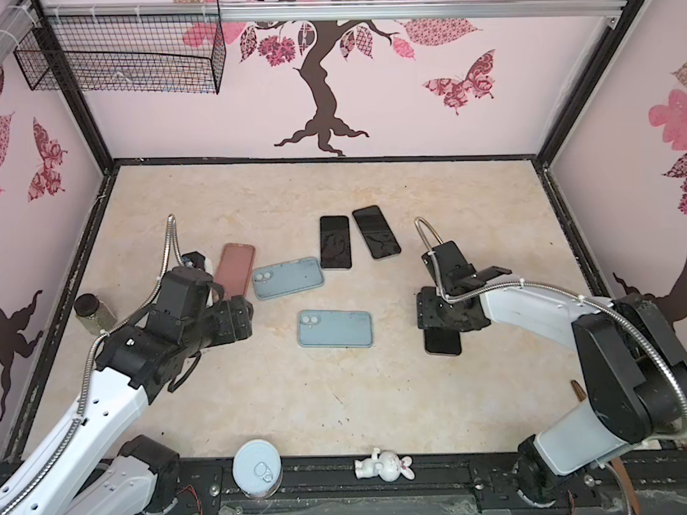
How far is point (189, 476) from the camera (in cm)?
76.4
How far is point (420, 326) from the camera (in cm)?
87.3
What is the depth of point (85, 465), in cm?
47.8
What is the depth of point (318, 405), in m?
0.842
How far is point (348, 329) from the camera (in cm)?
93.0
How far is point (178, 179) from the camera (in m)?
1.208
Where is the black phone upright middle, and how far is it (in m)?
(334, 231), 1.092 m
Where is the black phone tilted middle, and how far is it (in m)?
(374, 227), 1.083 m
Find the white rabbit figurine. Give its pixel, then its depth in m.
(385, 465), 0.746 m
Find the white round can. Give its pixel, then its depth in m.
(257, 470), 0.721 m
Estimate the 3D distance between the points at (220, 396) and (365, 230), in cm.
47.6
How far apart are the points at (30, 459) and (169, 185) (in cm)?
80.3
